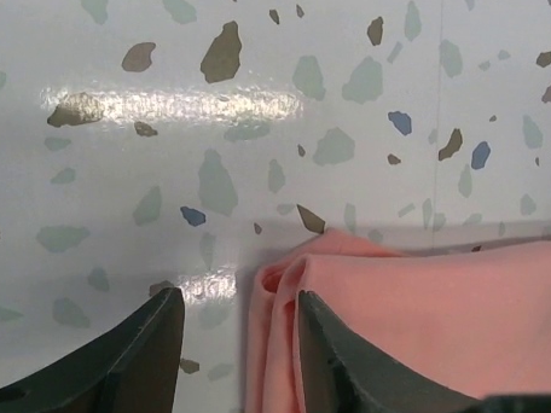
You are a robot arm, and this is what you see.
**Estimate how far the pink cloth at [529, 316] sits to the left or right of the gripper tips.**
Right: 14.6cm.

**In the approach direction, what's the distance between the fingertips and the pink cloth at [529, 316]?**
4.3cm.

